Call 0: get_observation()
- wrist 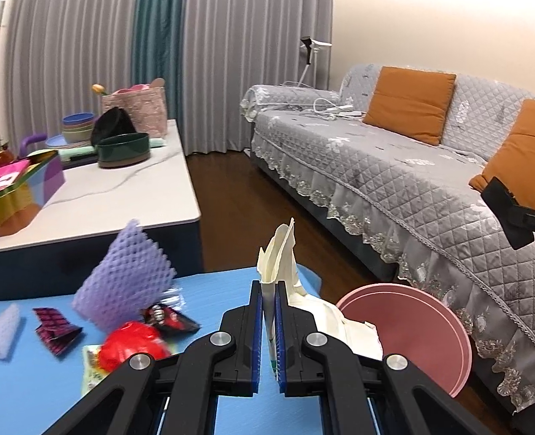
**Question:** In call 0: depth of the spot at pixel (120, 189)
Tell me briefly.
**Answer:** Close to 16 in.

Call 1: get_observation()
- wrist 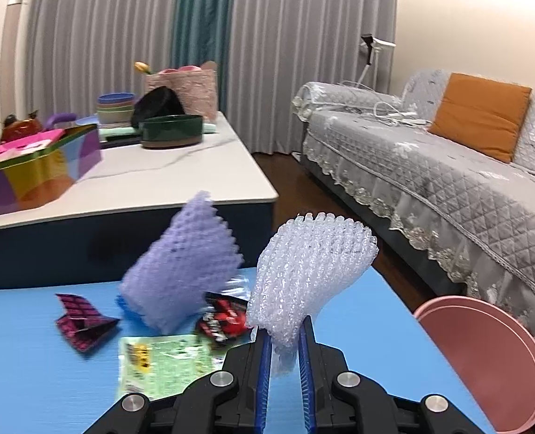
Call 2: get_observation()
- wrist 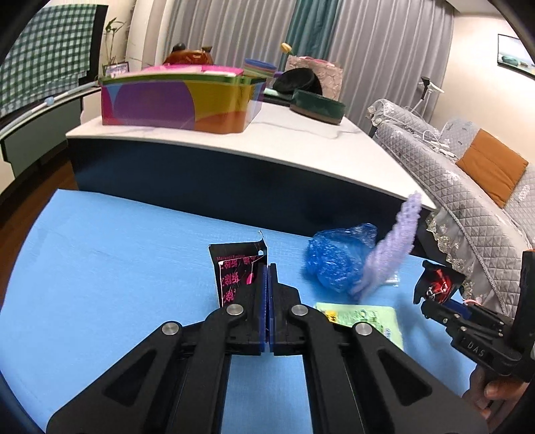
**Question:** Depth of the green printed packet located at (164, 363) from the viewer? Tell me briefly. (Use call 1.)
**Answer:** Roughly 9 in.

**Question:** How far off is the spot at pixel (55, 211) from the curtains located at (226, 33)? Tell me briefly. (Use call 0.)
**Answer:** Best guess: 79 in.

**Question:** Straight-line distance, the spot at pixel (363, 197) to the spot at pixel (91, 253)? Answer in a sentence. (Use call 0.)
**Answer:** They're about 28 in apart.

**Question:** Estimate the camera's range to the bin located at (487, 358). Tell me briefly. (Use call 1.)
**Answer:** Around 13 in.

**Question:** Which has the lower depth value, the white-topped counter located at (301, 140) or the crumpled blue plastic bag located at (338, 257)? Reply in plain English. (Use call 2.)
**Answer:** The crumpled blue plastic bag, by the look of it.

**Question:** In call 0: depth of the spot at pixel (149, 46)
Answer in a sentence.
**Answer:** That's 59 in.

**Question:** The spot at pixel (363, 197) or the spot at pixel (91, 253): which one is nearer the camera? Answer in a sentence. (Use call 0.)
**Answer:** That would be the spot at pixel (91, 253).

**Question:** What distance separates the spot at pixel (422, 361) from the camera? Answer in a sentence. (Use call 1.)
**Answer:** The spot at pixel (422, 361) sits about 9 in away.

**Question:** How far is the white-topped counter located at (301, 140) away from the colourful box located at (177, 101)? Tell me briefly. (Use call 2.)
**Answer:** approx 7 in

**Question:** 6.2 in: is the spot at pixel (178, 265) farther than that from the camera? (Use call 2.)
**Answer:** yes

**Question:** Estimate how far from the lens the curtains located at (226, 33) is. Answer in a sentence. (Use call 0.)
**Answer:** I'd say 67 in.

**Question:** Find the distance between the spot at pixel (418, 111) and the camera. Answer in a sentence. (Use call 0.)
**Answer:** That's 41 in.

